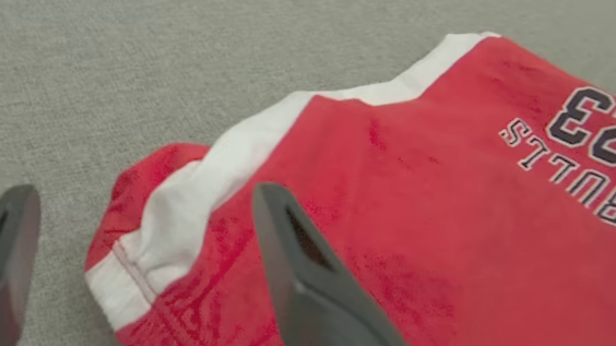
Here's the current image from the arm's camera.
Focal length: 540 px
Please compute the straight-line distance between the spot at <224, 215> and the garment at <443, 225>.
roughly 7.5 cm

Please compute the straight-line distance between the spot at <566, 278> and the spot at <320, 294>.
roughly 14.5 cm

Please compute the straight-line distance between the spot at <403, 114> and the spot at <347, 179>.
roughly 6.4 cm

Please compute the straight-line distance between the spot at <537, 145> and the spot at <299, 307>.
roughly 21.2 cm

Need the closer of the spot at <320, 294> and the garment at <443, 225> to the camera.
the spot at <320, 294>

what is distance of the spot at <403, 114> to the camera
roughly 23.3 cm

